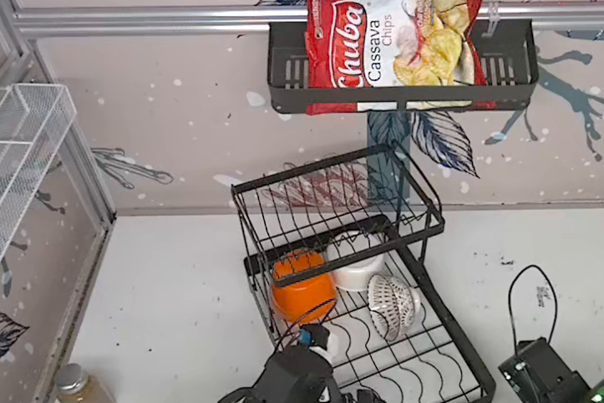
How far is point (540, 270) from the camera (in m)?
0.74
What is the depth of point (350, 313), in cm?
104.3
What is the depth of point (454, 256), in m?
1.17
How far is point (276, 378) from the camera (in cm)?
60.4
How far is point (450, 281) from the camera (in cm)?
112.6
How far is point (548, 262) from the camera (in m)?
1.15
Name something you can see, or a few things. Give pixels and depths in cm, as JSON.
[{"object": "white patterned bowl", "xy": [388, 303], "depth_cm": 104.6}, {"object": "white ceramic bowl", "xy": [360, 274], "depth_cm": 104.7}]
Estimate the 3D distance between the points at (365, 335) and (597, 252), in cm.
49.1
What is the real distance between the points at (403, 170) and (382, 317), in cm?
25.5
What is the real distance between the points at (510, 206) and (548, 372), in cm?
64.5
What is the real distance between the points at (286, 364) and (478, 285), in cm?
59.0
